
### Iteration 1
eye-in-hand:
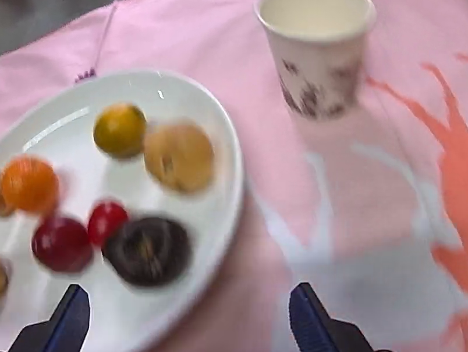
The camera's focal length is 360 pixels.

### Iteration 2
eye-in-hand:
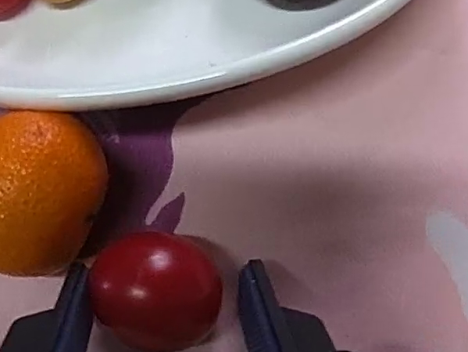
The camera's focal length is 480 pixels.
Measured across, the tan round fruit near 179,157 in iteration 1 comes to 45 millimetres.
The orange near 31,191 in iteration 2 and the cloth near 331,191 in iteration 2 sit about 81 millimetres from each other.
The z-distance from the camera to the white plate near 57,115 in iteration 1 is 312 millimetres.
